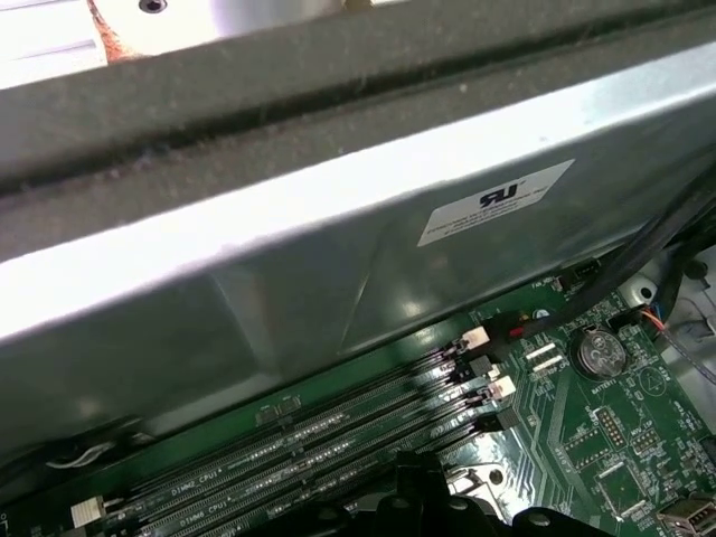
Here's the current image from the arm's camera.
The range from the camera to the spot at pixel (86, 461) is 141 millimeters.
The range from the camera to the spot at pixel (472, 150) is 38 millimeters.
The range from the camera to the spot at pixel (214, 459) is 159 millimeters.
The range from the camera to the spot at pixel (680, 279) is 229 millimeters.
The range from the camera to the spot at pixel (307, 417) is 168 millimeters.
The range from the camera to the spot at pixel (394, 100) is 38 millimeters.
